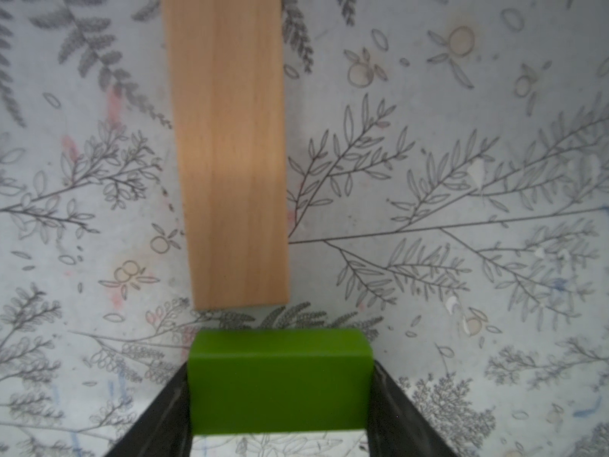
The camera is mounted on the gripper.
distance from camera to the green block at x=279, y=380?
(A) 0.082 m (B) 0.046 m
(A) 0.082 m
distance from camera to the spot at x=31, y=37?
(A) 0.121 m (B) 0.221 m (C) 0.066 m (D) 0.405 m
(C) 0.066 m
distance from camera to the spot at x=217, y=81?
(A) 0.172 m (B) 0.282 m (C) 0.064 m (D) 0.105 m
(C) 0.064 m
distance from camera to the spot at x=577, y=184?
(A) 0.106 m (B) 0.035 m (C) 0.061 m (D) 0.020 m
(A) 0.106 m
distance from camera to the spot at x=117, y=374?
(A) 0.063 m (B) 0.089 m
(B) 0.089 m
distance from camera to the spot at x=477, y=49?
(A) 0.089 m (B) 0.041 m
(A) 0.089 m
